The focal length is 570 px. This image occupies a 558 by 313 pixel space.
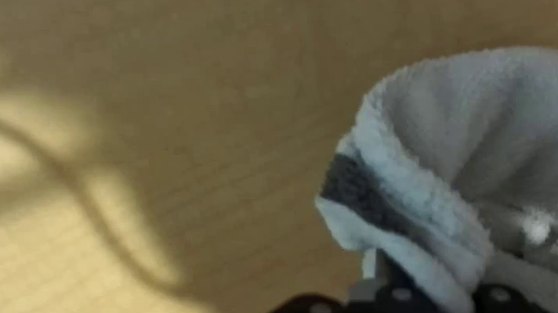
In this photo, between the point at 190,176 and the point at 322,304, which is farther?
the point at 190,176

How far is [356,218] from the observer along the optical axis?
137mm

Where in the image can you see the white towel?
(542, 142)

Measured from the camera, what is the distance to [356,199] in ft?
0.451

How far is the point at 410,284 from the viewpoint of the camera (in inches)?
5.13

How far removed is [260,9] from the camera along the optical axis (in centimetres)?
18.6

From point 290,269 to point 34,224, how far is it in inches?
3.89

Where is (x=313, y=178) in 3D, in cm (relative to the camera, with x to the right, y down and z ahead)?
(1.2, 0.8, 20.4)

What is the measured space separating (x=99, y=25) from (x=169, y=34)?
2.3 cm

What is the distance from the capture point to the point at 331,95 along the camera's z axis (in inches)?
7.60

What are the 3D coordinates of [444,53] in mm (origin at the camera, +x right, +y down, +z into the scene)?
(53, -33, 184)

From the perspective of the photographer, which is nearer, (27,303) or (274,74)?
(274,74)

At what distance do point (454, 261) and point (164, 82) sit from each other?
11.5 cm

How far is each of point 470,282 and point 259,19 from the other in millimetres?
106

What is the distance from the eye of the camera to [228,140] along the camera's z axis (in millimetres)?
203

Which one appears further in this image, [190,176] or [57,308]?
[57,308]

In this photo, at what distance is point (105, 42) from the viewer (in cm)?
19.6

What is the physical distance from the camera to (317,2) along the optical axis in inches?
7.22
